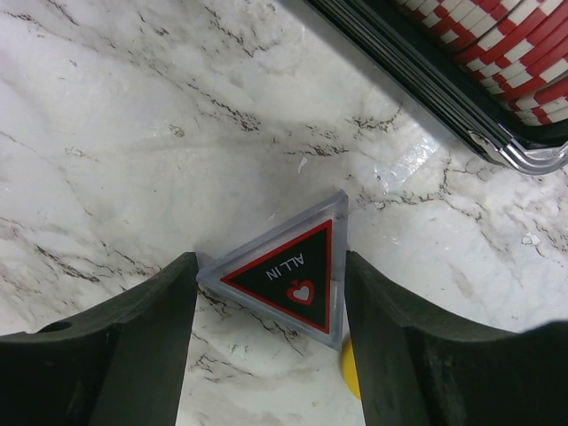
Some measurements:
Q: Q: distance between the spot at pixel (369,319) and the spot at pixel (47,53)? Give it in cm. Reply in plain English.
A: Going straight from the spot at pixel (369,319) to the spot at pixel (47,53) covers 14.7 centimetres.
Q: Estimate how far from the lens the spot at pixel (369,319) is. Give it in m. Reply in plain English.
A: The spot at pixel (369,319) sits 0.078 metres from the camera.
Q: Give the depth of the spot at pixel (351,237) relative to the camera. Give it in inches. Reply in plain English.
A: The z-distance from the camera to the spot at pixel (351,237) is 5.8 inches.
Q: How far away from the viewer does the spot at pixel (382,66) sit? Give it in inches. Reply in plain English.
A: The camera is separated from the spot at pixel (382,66) by 4.5 inches.
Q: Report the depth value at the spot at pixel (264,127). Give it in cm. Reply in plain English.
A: The spot at pixel (264,127) is at a depth of 13.6 centimetres.
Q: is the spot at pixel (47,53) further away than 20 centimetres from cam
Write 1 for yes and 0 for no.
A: 0
